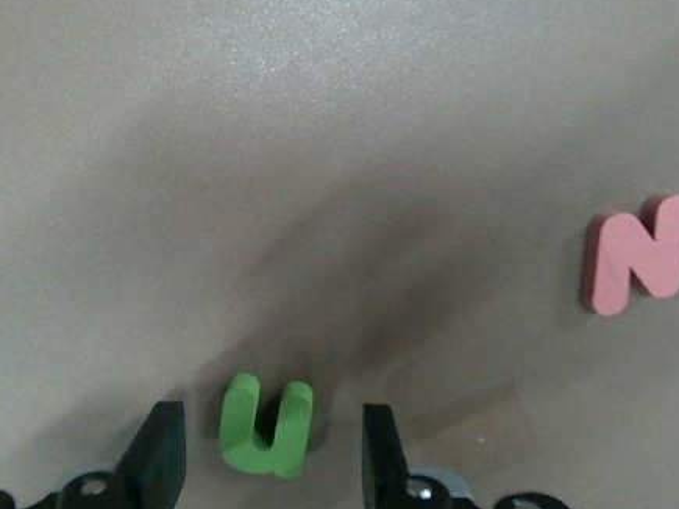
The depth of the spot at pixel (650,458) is 0.171 meters.
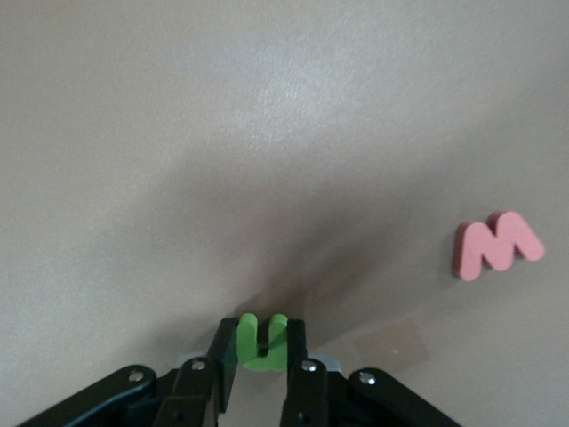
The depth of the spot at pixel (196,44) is 0.145 meters.
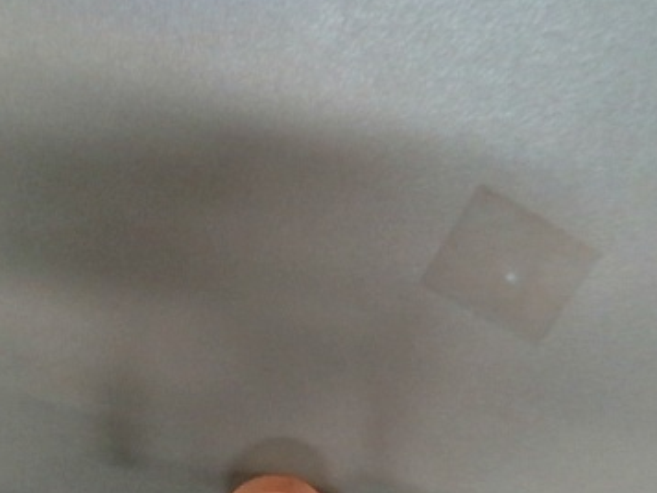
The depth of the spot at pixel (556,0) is 0.143 meters.
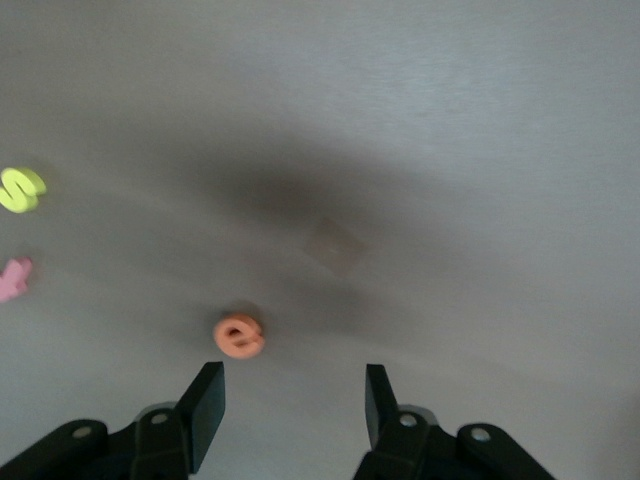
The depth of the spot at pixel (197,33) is 0.192 meters.
